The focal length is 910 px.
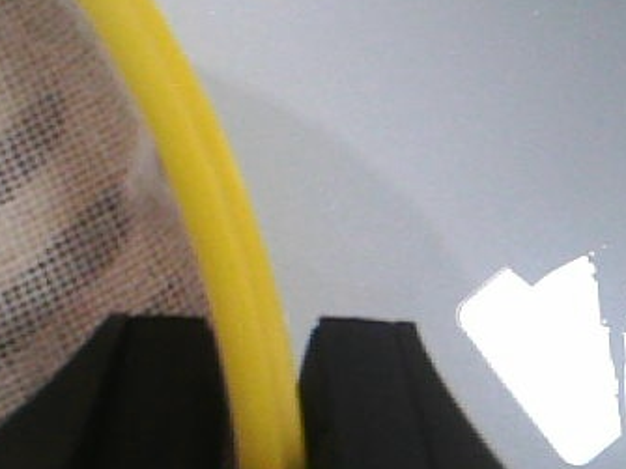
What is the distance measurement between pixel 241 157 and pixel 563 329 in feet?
0.283

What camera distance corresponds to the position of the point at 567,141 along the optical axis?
0.224 m

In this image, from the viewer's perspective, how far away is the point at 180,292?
128mm

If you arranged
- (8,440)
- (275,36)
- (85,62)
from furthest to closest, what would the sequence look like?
(275,36)
(85,62)
(8,440)

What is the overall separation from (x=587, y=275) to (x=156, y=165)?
0.134m

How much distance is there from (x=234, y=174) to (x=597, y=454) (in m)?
0.162

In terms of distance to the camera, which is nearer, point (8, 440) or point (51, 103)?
point (8, 440)

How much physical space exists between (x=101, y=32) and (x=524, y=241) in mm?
152

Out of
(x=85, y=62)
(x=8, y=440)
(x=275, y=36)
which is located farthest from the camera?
(x=275, y=36)

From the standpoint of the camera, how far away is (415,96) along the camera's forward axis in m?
0.219

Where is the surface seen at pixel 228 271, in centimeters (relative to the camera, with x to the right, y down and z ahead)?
(-0.8, 0.4, 9.1)

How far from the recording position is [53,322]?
136 millimetres

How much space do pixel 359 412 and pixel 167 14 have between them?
0.141m

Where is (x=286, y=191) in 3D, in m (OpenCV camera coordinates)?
(-0.006, -0.010, 0.215)

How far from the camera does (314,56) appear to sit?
0.708 feet

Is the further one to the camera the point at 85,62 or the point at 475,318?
the point at 475,318

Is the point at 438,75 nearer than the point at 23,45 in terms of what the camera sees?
No

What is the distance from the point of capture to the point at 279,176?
8.45 inches

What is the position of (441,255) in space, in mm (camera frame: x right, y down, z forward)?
(30, 5, 220)

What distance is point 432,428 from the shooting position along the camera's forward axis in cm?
9.3

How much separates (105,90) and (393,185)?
0.104 m

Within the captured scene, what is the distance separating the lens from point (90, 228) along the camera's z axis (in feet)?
0.435

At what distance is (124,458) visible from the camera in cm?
8.4
